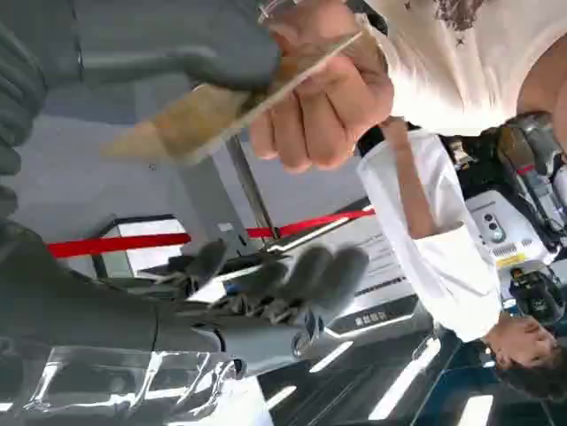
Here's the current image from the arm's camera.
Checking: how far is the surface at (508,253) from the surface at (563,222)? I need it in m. About 0.21m
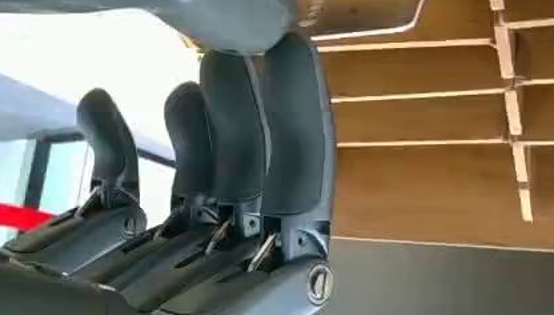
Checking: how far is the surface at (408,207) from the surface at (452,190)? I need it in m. About 0.02m
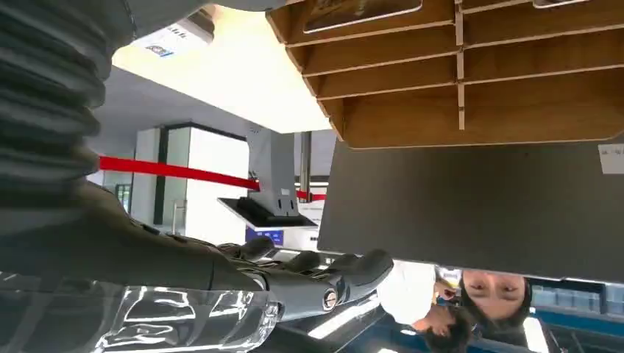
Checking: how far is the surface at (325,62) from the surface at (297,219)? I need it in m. About 1.37m
